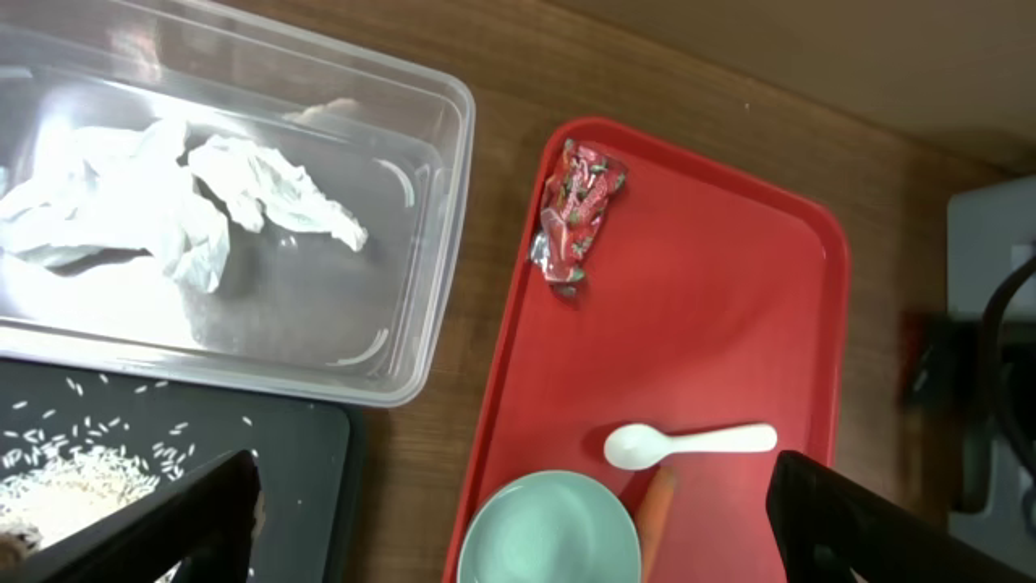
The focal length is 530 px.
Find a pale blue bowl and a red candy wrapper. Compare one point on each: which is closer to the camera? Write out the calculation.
Pale blue bowl: pixel (552, 533), depth ≈ 35.4 cm
Red candy wrapper: pixel (588, 177), depth ≈ 40.4 cm
Compare the depths: 35.4 < 40.4
Closer: pale blue bowl
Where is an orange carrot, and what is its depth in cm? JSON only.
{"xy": [653, 512], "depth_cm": 37.3}
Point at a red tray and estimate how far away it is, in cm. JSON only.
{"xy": [692, 345], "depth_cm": 42.7}
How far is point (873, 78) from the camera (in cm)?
46.9
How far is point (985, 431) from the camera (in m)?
0.474
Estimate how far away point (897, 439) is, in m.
0.476
